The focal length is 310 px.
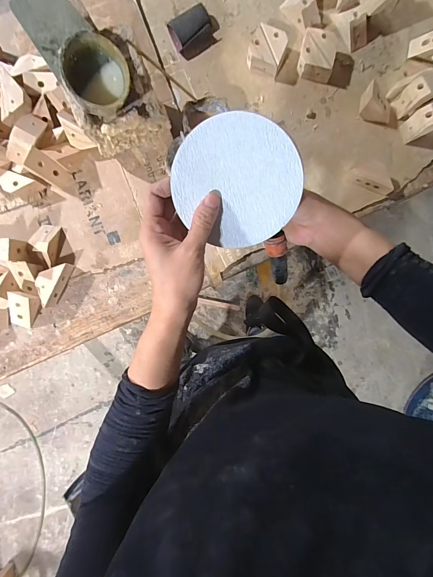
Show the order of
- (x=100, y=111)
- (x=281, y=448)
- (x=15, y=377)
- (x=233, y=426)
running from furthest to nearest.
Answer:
(x=15, y=377)
(x=100, y=111)
(x=233, y=426)
(x=281, y=448)

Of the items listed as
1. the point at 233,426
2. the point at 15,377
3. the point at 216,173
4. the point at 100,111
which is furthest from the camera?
the point at 15,377

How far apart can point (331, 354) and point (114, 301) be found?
1083 mm

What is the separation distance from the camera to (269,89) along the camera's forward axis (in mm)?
584

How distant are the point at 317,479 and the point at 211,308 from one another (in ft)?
3.88

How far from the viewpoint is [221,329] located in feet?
4.49

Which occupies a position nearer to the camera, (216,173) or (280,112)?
(216,173)

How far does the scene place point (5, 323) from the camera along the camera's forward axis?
0.57 m

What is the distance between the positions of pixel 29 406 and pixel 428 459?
1540 millimetres

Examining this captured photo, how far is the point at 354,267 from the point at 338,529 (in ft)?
0.83

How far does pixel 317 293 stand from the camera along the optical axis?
53.60 inches

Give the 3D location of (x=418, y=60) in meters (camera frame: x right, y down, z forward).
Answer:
(0.369, -0.415, 0.568)

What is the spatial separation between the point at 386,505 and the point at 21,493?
1662 millimetres

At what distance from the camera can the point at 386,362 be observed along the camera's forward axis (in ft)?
4.34

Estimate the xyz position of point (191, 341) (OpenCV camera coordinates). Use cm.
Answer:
(-10.8, 23.1, 135.5)

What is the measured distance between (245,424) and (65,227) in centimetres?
49.5

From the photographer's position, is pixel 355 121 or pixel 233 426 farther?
pixel 355 121

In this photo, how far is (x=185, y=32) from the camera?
0.56 meters

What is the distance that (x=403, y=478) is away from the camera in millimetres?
180

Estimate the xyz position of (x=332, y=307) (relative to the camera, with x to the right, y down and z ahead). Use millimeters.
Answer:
(507, 83, 1359)

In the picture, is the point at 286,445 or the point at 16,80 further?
the point at 16,80

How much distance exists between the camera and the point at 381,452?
0.627 feet

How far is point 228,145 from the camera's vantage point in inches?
11.13
